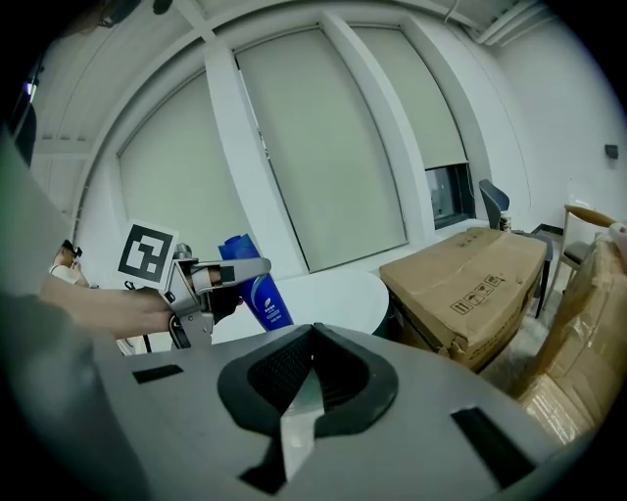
Input: Estimate the true distance between pixel (397, 277) and pixel (414, 326). Tell me briefly.
Output: 19.5 cm or so.
Input: Estimate how far from the lens pixel (194, 288) is. Answer in a sentence.
Output: It's roughly 13.9 cm from the lens.
Input: Who's farther from the camera here, the bottle or pixel (391, 182)? Answer in a sentence.
Output: Pixel (391, 182) is the more distant one.
